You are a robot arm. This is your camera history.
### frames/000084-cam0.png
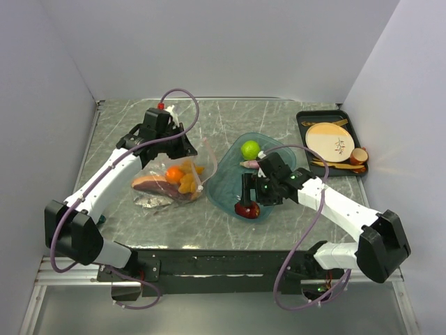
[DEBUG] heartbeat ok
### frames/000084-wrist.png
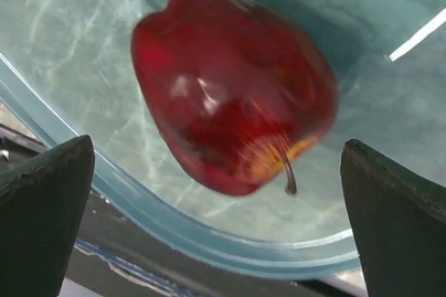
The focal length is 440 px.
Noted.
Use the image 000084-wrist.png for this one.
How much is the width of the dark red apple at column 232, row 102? Probably around 8.5 centimetres.
